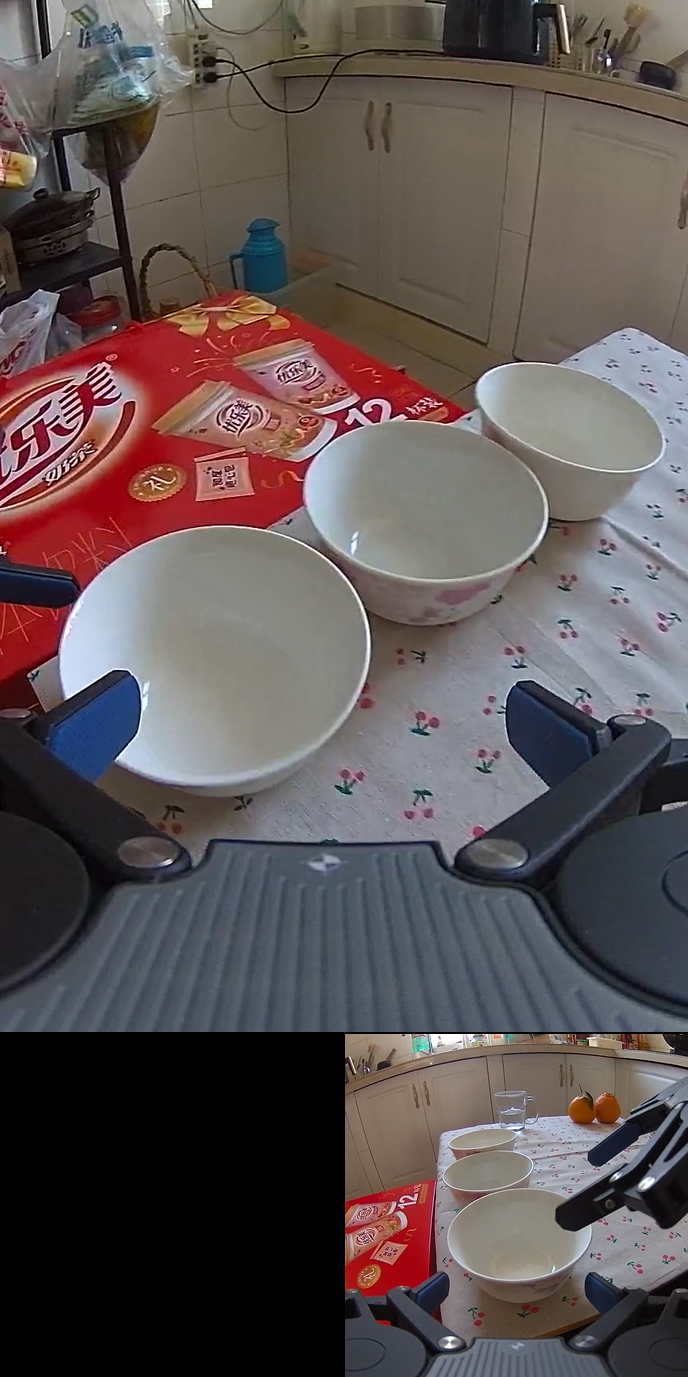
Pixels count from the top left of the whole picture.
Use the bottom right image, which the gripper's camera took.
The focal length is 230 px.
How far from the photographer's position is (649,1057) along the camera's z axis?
886mm

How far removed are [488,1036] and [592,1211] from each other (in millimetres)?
1716

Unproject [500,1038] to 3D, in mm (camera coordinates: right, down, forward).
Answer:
(-117, -1199, 1330)

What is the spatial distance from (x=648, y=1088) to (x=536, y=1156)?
111.2 centimetres

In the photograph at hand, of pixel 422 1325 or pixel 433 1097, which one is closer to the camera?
pixel 422 1325

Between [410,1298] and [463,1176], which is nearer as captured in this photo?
[410,1298]

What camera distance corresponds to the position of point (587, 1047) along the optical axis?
108.7 cm

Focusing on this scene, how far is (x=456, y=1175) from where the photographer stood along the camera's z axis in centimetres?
28.3

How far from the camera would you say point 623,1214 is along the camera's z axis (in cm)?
26.2

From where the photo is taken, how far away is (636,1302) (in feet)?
0.24

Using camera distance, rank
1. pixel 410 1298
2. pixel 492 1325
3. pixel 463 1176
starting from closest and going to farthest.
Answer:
pixel 410 1298
pixel 492 1325
pixel 463 1176

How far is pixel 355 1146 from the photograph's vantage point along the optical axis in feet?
3.47

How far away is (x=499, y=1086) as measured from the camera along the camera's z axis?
3.780 ft

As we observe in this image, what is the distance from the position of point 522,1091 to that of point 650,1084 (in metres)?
0.96

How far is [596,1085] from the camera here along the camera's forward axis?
1280mm

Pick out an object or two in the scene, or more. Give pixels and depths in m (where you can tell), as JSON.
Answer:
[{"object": "red gift box", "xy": [356, 1241], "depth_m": 0.295}, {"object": "glass mug", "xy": [512, 1110]}]

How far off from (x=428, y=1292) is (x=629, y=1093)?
60.45 inches

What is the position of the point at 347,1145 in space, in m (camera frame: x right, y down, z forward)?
(-0.972, -0.362, 1.036)
